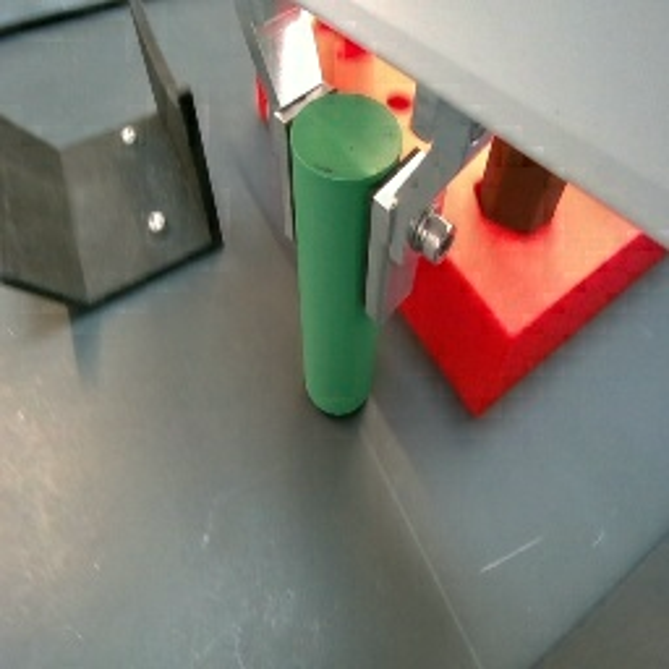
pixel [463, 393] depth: 19.0 centimetres.
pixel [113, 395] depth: 19.8 centimetres.
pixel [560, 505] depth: 17.2 centimetres.
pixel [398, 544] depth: 16.5 centimetres.
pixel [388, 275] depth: 12.9 centimetres.
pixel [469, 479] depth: 17.7 centimetres.
